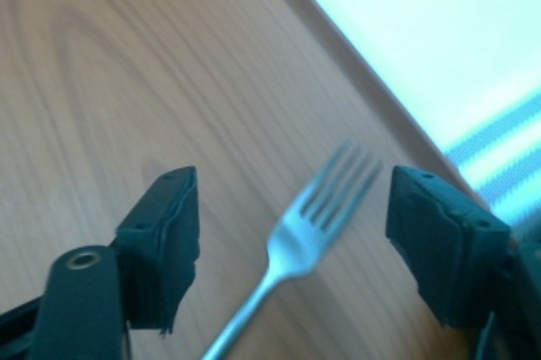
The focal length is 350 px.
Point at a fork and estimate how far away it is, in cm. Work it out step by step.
Pixel: (311, 224)
Endpoints: (268, 243), (308, 272)
Size in the image = √((308 − 268)² + (272 − 243)²) = 49 px
True size ≈ 2.2 cm
Distance from the camera = focal length × true size / size in the image = 350 × 2.2 / 49 = 15.7 cm
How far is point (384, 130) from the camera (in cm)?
17.3
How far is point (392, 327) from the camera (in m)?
0.15
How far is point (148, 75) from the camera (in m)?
0.18
